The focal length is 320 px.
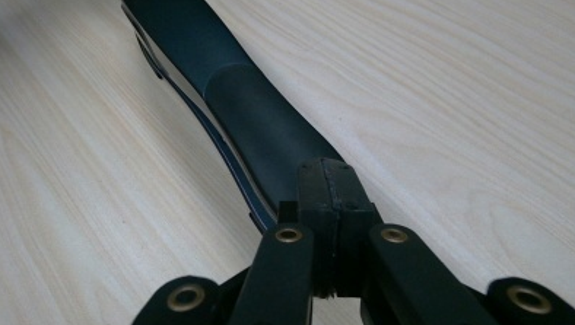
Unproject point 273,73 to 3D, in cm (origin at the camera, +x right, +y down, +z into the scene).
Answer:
(-1.0, -6.6, 23.5)

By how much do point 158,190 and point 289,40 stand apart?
0.483ft

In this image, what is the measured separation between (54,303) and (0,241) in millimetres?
59

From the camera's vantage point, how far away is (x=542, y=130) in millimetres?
197

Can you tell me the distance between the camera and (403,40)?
237 mm

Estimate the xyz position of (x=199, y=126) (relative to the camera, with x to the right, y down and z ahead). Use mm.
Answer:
(-61, -25, 221)

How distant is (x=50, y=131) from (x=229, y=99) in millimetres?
155

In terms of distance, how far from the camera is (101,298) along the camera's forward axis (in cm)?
17.9

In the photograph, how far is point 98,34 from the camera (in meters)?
0.269

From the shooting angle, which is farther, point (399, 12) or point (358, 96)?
point (399, 12)

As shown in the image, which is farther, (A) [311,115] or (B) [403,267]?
(A) [311,115]

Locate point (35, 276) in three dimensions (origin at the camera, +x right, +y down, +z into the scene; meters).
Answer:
(-0.148, 0.067, 0.188)

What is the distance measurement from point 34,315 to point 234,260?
0.115 metres

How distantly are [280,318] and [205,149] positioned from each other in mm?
174

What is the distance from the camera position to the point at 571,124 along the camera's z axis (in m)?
0.197

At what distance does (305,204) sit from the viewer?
0.082m

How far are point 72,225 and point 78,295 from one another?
0.142 ft

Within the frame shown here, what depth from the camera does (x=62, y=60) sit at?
0.851ft

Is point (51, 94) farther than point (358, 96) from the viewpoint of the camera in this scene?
Yes

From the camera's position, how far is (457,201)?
18.3cm

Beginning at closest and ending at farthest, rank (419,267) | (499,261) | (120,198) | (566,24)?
(419,267) < (499,261) < (120,198) < (566,24)

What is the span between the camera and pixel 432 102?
213mm

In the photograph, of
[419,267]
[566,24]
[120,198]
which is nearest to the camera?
[419,267]
